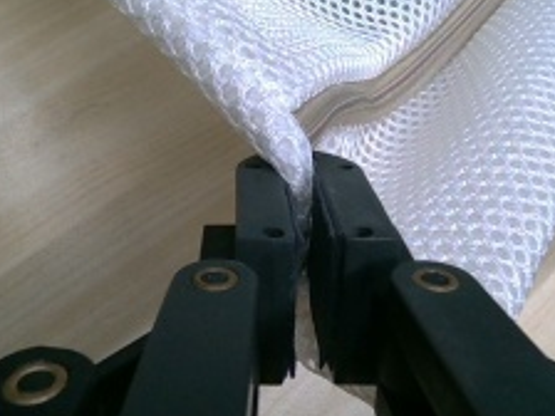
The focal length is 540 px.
Q1. I need to know which of pixel 85,8 and pixel 38,209 is farther from the camera.
A1. pixel 85,8

Q2. Pixel 40,333 and pixel 221,139: which of them is farther from the lens?
A2. pixel 221,139

Q3. Please tell me the depth of pixel 58,92 as seen from the camera.
A3. approximately 15.5 cm

Q4. Of pixel 345,313 and pixel 204,204, which sits deeper in the scene?
A4. pixel 204,204

Q5. how far pixel 40,333 from pixel 345,313
A5. approximately 9.1 cm

